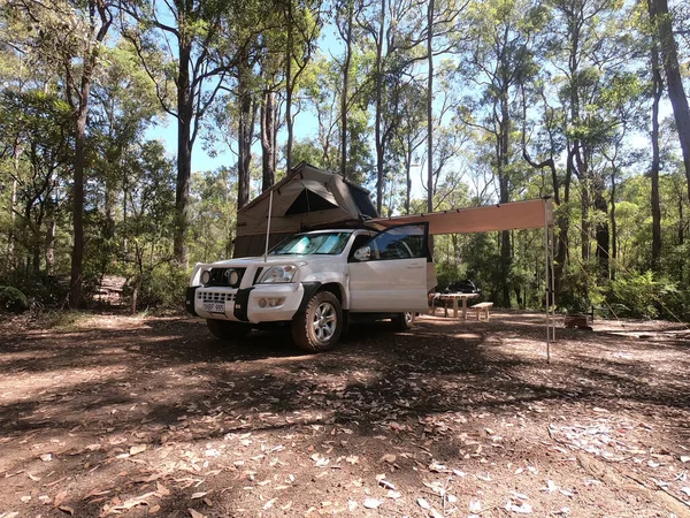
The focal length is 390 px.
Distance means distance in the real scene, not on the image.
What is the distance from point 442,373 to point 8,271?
388 inches

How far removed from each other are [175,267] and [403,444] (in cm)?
880

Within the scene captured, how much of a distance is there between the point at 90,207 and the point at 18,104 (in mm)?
3050

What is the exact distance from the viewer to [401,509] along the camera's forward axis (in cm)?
188

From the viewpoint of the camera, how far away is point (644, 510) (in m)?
1.92

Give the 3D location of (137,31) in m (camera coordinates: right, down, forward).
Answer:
(-6.34, -6.94, 11.92)

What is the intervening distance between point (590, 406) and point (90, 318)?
332 inches

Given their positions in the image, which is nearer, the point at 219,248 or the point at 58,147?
the point at 58,147

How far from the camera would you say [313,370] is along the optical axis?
167 inches

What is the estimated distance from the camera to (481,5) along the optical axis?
63.5 feet

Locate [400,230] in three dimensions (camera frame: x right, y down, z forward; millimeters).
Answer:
(867, -438, 6066)

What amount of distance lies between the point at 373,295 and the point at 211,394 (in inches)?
114

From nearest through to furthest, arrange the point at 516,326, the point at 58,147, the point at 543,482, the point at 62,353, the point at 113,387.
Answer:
the point at 543,482 → the point at 113,387 → the point at 62,353 → the point at 516,326 → the point at 58,147

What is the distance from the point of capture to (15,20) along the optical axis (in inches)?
261

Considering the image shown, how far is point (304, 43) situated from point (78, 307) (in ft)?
32.8

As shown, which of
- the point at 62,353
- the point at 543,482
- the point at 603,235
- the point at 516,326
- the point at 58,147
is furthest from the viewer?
the point at 603,235

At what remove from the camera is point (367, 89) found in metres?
20.5

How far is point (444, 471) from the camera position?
2.26 metres

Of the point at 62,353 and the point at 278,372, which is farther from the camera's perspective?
the point at 62,353

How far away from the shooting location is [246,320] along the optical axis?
4.57m

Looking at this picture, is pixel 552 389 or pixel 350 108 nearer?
pixel 552 389

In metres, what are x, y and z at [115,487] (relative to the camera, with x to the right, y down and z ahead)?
(-1.16, 1.15, 1.97)

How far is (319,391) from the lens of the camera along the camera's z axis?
140 inches
